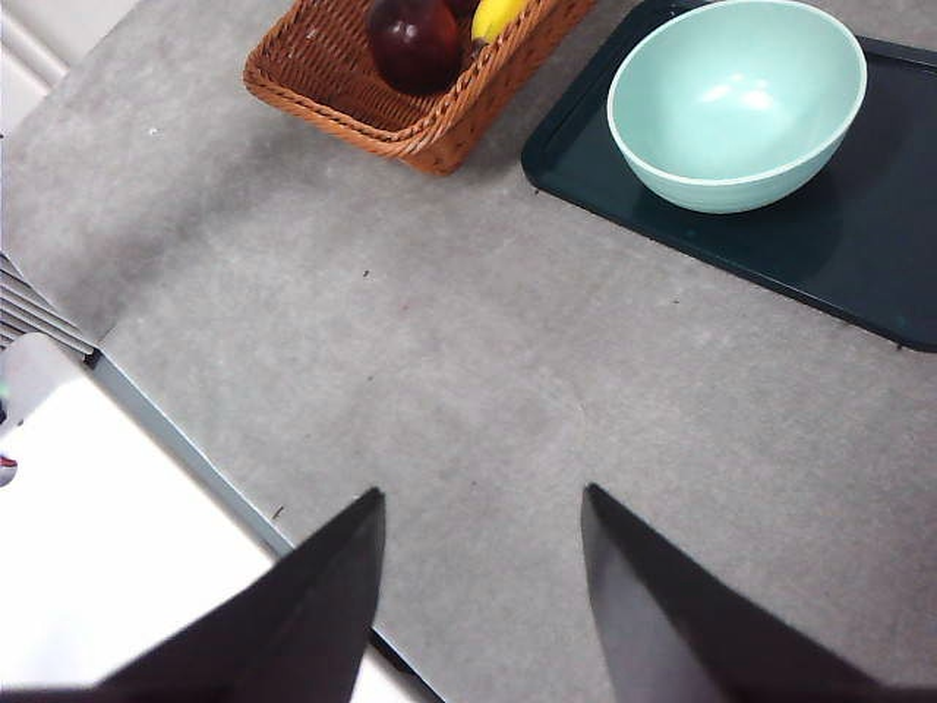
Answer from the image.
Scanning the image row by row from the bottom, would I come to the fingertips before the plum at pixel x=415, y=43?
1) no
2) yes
2)
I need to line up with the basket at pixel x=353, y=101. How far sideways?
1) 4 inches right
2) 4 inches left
2)
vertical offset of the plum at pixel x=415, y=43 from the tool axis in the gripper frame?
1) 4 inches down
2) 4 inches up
2)
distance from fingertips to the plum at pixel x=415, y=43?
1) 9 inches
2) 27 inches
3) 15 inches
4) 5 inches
3)
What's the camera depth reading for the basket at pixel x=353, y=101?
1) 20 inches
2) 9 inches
1)
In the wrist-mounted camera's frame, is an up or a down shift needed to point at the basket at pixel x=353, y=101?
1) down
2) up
2)
